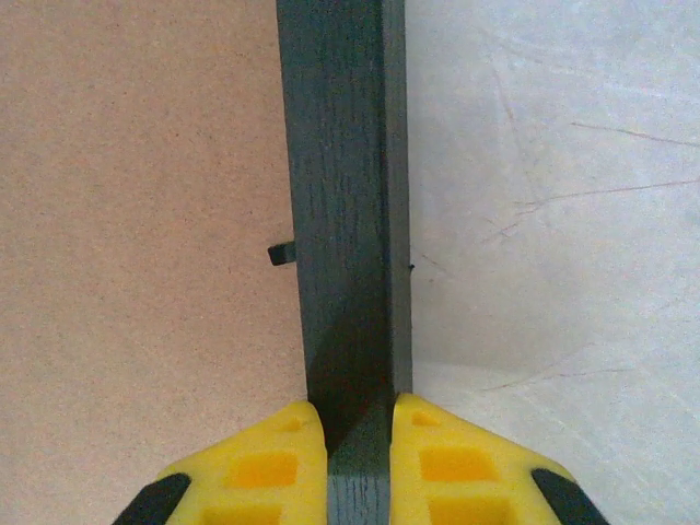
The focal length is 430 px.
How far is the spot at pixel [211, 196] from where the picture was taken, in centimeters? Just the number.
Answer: 11.4
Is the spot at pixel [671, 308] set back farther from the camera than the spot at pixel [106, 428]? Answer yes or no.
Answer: no
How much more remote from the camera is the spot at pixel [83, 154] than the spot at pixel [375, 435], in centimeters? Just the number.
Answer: 3.6
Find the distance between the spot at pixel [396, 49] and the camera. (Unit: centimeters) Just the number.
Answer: 8.2
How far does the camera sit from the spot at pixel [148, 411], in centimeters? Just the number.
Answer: 13.9
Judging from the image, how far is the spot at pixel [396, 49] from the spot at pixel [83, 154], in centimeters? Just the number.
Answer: 9.5
